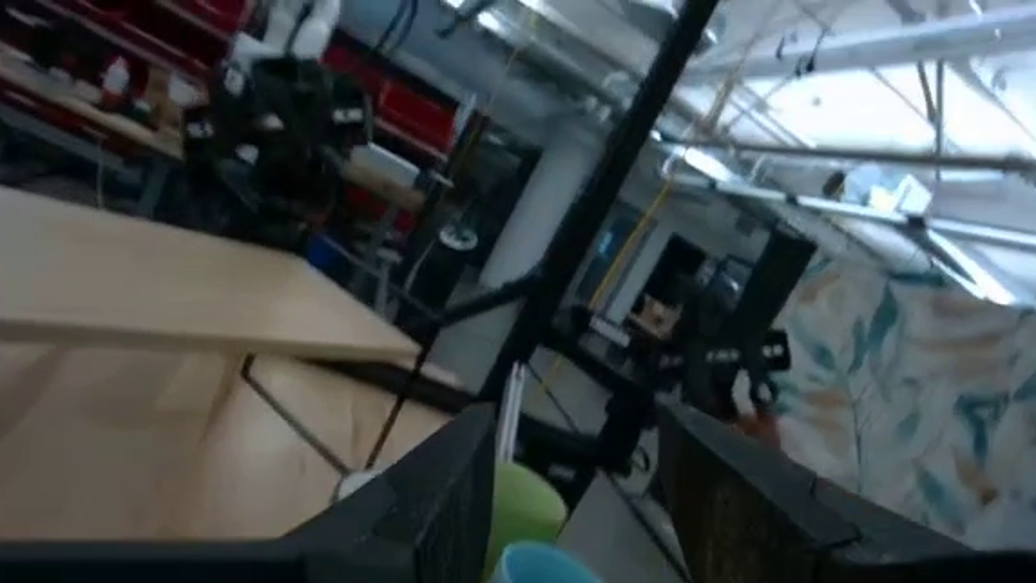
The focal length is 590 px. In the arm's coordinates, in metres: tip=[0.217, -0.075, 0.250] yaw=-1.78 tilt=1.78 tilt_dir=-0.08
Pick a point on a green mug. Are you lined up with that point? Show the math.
Green mug: pixel (529, 509)
Where the gripper would land if lowered straight down: below the image
Gap right in the image ≈ 0.063 m
Gap up in the image ≈ 0.321 m
Image right, in the arm's axes = (cos(yaw), sin(yaw)) = (cos(-1.78), sin(-1.78)) = (-0.208, -0.978)
Image up, in the arm's axes = (-sin(yaw), cos(yaw)) = (0.978, -0.208)
Move = gap right · image right + gap up · image up = 0.063 · (-0.208, -0.978) + 0.321 · (0.978, -0.208) = (0.301, -0.128) m
Goal = tip + move = (0.217, -0.075) + (0.301, -0.128) = (0.518, -0.203) m
Distance to move = √(0.301² + (-0.128)²) = 0.327 m
Lined up (within 0.02 m)? 0.327 ≥ 0.02, so no
